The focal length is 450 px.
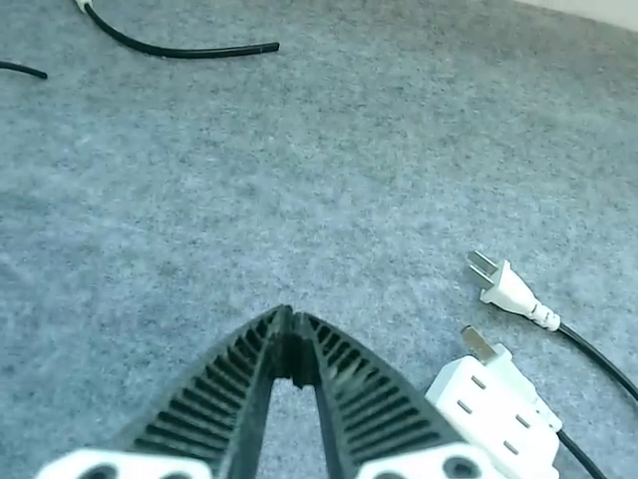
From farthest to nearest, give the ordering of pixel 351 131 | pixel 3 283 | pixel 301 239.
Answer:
pixel 351 131 > pixel 301 239 > pixel 3 283

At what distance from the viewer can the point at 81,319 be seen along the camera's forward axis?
17.8cm

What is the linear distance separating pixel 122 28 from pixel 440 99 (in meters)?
0.21

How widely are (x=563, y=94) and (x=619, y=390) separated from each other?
0.23 m

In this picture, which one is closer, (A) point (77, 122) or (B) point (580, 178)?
(A) point (77, 122)

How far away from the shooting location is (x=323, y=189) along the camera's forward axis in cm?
24.4

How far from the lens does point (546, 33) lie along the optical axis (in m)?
0.40

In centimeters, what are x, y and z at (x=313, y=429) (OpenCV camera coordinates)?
(-0.7, 7.4, 17.6)

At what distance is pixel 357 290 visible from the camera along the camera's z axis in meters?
0.21

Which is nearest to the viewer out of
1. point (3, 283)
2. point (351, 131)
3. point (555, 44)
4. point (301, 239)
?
point (3, 283)

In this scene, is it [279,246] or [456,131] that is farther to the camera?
[456,131]

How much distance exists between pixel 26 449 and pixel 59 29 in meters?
0.23

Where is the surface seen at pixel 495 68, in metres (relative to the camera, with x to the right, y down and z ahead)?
(0.127, -0.133, 0.350)

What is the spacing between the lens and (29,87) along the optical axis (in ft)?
0.77

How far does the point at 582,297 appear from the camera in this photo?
0.24 m

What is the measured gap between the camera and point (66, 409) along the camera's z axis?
0.524 feet

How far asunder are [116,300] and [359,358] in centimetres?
12.4

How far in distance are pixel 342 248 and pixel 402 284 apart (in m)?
0.04

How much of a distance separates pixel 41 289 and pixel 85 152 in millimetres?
75

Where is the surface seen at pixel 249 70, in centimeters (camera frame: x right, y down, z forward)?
(-5.2, -10.6, 28.3)

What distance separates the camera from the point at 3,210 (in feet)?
0.64

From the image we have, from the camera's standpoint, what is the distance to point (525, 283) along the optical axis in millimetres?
240

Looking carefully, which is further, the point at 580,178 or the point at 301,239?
the point at 580,178
